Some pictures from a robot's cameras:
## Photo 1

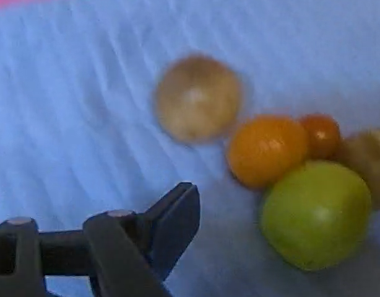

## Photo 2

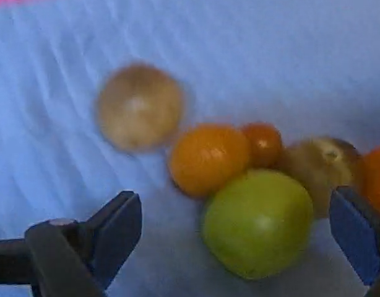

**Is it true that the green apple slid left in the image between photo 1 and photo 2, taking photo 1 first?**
Yes.

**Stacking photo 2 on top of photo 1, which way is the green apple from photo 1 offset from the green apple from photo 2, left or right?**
Right.

